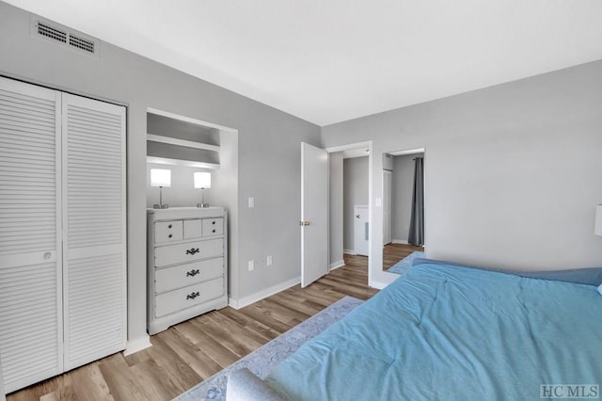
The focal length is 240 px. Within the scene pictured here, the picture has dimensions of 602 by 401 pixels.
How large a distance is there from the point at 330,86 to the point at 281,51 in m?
0.78

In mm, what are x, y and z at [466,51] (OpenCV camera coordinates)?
(1356, -1225, 1943)

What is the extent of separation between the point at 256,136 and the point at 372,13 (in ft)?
5.90

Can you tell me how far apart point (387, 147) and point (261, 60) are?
198 centimetres

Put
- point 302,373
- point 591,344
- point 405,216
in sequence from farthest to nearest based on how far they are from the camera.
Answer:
1. point 405,216
2. point 591,344
3. point 302,373

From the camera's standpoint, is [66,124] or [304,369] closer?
[304,369]

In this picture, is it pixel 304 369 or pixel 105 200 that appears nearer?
pixel 304 369

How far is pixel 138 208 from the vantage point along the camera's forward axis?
6.62ft

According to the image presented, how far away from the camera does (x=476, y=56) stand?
2.02 meters

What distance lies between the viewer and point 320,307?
9.01 ft

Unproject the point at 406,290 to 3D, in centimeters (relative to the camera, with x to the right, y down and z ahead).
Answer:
(78, 66, 174)

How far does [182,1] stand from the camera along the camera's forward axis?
4.79 ft

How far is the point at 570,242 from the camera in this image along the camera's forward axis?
7.14ft

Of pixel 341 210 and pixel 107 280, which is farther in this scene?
pixel 341 210

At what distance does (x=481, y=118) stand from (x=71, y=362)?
168 inches

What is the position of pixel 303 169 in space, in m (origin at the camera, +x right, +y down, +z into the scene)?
(0.03, -0.42, 3.23)

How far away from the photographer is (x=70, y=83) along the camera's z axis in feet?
5.59

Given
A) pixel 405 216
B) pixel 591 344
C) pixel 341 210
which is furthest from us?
pixel 341 210

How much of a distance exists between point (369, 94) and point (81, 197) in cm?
290

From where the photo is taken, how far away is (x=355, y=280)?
3.59 metres

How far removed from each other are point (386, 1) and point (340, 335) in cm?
193

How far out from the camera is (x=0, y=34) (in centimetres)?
146

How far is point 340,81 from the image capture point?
247cm
